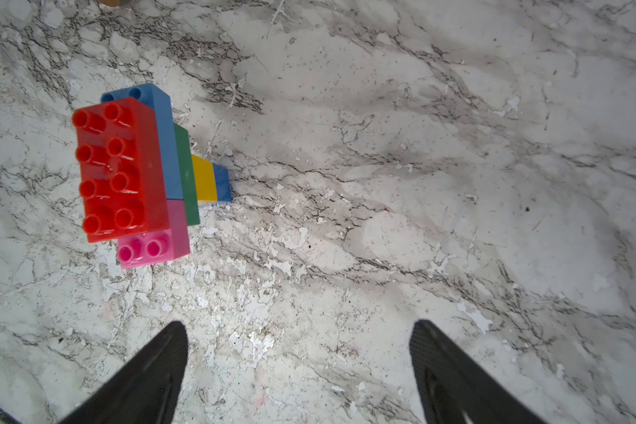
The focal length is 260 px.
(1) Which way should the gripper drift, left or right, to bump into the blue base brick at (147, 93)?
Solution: left
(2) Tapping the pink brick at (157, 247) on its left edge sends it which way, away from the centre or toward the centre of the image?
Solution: toward the centre
